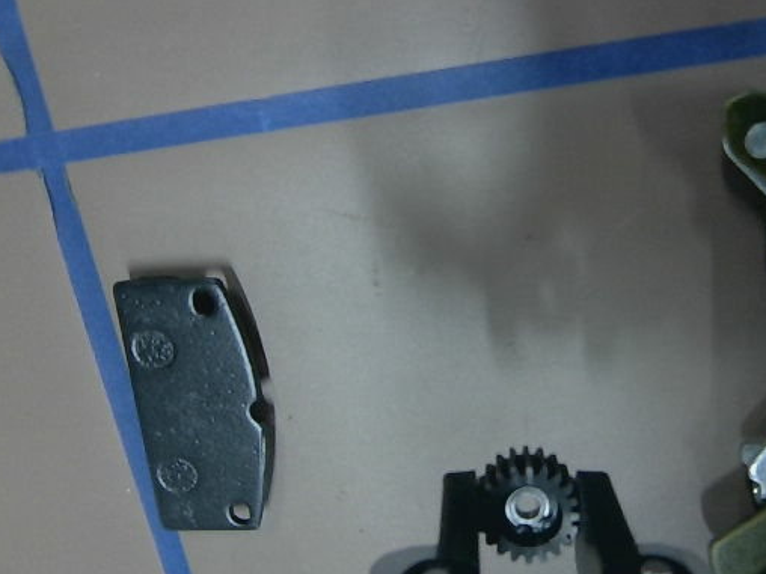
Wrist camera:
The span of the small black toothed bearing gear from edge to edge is 2.0 cm.
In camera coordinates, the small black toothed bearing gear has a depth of 14.7 cm.
